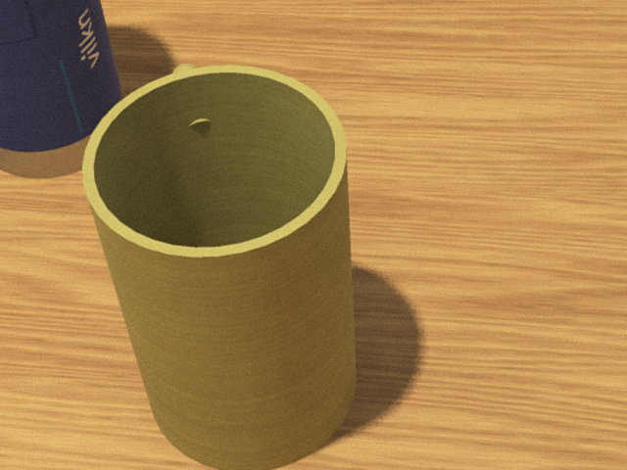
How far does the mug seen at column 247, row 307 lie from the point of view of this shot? The depth is 30cm.
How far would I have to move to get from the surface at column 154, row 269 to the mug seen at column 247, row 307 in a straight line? I'd say 3cm.
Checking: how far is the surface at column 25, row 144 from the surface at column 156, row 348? ~15cm
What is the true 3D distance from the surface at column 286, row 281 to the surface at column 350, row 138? Close to 17cm.
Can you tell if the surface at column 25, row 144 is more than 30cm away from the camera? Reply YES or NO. YES
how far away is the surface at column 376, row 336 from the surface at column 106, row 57 Around 15cm.
